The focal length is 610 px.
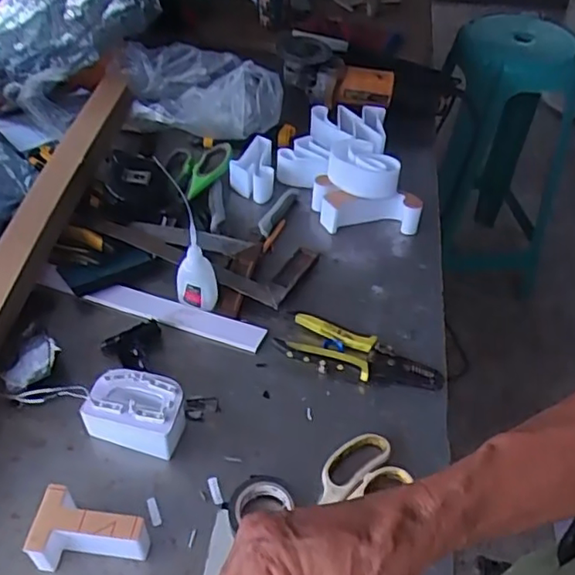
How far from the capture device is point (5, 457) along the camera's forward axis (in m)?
0.545

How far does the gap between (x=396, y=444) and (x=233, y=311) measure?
0.225 metres

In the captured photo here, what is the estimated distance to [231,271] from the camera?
2.274 ft

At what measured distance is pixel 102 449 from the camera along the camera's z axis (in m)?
0.558

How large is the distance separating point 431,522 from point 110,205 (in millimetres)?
593

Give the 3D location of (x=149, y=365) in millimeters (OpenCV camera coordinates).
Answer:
(-139, 78, 614)

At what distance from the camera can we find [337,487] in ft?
1.732

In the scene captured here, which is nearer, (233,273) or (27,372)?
(27,372)

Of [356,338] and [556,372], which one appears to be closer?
[356,338]

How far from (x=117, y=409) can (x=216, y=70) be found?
0.575 metres

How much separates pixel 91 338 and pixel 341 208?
0.350m

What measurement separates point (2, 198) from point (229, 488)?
0.458m

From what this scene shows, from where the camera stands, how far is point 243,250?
2.384ft

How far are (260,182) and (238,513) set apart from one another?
433 millimetres

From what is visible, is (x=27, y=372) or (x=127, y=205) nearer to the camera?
(x=27, y=372)

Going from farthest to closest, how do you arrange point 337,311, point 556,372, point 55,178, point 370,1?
point 556,372 → point 370,1 → point 55,178 → point 337,311

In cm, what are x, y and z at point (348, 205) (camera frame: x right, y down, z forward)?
(7.9, -10.5, 78.2)

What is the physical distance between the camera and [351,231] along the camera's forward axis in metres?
0.796

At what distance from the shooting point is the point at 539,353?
168.0cm

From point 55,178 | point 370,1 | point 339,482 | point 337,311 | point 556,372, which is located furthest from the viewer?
point 556,372

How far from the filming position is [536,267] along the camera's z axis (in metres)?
1.734

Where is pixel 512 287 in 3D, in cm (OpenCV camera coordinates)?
(63.4, 0.1, 171.5)

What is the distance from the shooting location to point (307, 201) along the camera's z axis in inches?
32.91
